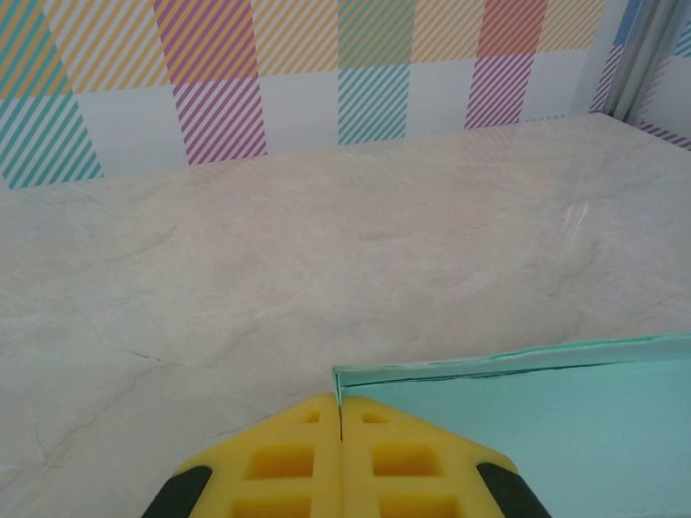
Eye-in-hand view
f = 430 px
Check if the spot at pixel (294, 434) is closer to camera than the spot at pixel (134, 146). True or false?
True
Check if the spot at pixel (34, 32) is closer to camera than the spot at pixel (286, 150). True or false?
True
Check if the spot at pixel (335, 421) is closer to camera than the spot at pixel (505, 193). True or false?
True
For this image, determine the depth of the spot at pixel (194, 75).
41.9 centimetres
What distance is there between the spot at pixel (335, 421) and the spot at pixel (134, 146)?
44.4 centimetres
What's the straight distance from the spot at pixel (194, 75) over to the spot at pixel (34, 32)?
13.2 centimetres
